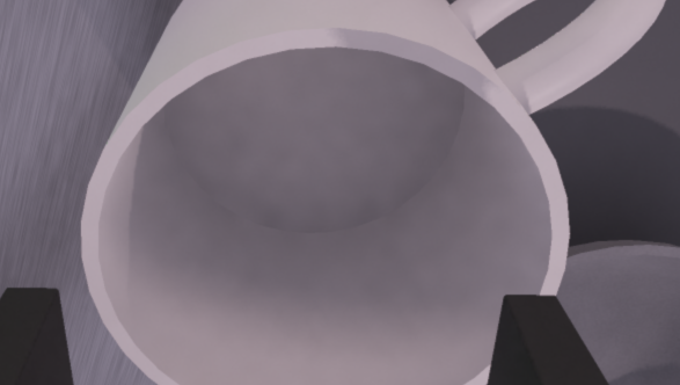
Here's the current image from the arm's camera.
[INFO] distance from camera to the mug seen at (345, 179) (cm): 21.0
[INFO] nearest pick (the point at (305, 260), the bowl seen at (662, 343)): point at (305, 260)
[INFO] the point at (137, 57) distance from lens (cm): 19.4
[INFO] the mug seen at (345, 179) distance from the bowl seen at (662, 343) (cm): 11.7
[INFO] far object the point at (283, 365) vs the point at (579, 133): point at (579, 133)
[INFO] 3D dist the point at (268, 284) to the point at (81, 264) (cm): 6.9
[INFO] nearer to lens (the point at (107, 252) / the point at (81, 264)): point at (107, 252)
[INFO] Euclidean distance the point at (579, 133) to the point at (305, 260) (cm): 8.4
